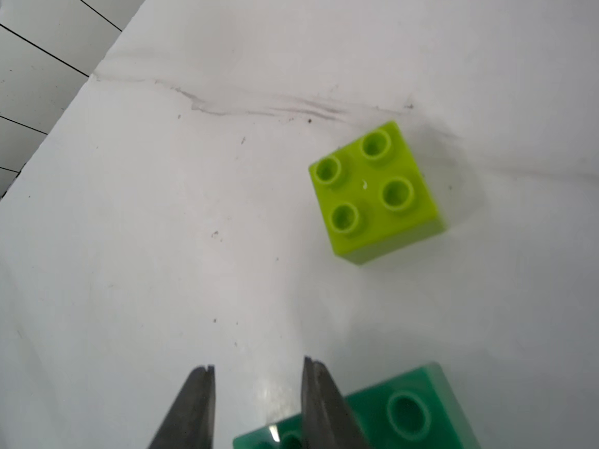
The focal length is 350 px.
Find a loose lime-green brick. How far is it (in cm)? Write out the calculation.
Position in the image: (376, 192)
Edge pixels: (322, 215), (421, 174)
Span in pixels = √((421 − 322)² + (215 − 174)²) = 107 px
True span ≈ 3.0 cm
Distance from the camera = focal length × true span ÷ span in pixels = 350 × 3.0 ÷ 107 = 9.8 cm
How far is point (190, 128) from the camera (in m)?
0.20
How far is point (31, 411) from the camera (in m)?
0.20
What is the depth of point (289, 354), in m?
0.12
